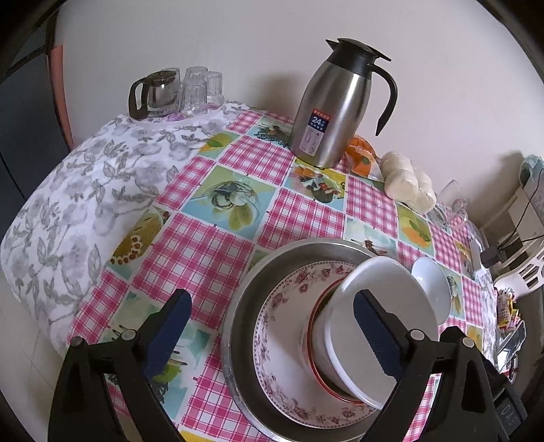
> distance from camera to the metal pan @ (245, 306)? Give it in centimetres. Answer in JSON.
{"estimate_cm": 17.5}
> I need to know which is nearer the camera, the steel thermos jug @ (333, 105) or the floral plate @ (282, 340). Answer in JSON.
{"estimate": "floral plate"}
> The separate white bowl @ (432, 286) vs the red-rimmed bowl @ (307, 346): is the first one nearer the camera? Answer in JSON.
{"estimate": false}
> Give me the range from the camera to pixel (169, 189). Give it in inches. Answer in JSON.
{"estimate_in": 11.7}
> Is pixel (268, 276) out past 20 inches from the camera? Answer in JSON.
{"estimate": false}
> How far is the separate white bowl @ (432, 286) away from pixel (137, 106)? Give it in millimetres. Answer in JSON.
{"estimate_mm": 750}
